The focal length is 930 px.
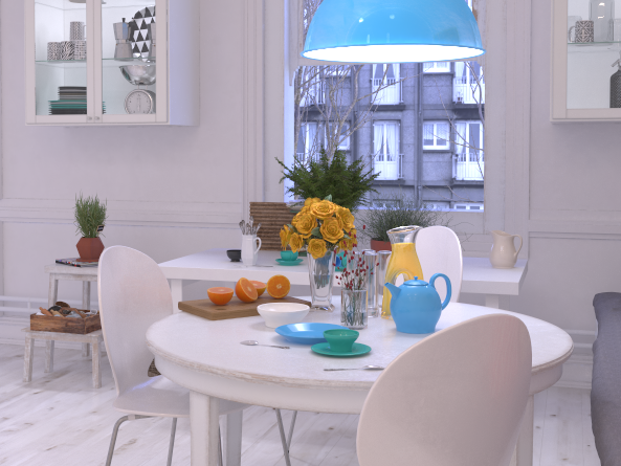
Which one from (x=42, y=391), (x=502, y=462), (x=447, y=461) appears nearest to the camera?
(x=447, y=461)

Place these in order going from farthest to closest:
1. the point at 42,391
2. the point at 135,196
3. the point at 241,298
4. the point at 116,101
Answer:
the point at 135,196 → the point at 116,101 → the point at 42,391 → the point at 241,298

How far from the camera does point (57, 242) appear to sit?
520cm

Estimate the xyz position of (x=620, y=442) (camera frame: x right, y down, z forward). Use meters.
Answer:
(0.68, 0.46, 2.10)

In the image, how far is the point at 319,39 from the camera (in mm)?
2701

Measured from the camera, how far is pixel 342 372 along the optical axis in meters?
2.08

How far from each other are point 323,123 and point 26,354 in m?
4.30

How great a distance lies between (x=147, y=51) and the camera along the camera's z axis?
14.8 ft

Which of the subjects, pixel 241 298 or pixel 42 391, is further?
pixel 42 391

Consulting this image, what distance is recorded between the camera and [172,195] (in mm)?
4987

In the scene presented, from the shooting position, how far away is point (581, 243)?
4.44 meters

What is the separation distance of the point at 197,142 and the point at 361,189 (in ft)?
3.57

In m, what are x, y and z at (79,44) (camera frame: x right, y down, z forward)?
(-1.17, -0.96, 4.62)

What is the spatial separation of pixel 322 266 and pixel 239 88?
224 cm

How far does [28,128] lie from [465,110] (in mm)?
3943

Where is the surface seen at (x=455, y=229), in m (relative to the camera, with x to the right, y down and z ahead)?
(0.71, -0.02, 4.63)

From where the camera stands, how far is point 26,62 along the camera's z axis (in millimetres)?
4713

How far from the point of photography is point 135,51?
14.9 feet

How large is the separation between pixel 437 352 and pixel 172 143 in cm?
360

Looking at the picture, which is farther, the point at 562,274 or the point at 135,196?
the point at 135,196

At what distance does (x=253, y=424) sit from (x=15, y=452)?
941mm

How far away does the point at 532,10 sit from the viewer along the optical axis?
4403mm
